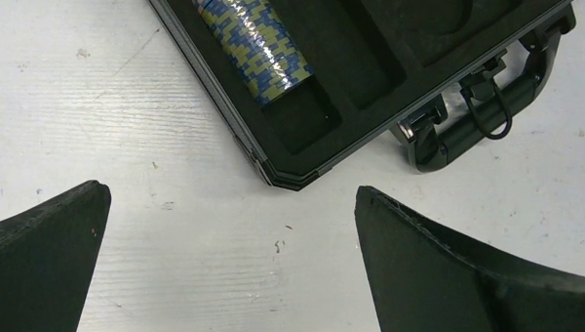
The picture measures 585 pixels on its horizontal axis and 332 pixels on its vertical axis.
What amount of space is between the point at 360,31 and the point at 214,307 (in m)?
0.214

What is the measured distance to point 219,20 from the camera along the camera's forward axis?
23.6cm

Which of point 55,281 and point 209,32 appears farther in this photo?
point 209,32

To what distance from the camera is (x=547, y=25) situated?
305 millimetres

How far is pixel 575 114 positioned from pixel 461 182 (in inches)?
4.68

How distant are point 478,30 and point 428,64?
0.159 ft

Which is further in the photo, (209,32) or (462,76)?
(462,76)

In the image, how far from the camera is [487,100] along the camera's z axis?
31.6 cm

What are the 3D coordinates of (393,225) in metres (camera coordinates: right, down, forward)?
(0.026, 0.015, 0.115)

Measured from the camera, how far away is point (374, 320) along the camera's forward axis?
0.326m

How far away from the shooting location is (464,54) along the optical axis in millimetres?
285

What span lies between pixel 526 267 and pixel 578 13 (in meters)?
0.379

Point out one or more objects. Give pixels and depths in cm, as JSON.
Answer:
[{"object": "briefcase handle", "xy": [477, 115], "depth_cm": 31.7}]

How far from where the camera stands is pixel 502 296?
0.068 m

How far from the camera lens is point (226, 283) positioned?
29.8 centimetres

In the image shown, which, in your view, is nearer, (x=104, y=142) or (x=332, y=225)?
(x=104, y=142)

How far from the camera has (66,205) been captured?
11.0 cm

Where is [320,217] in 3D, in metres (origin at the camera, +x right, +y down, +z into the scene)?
(0.019, 0.037, 0.316)
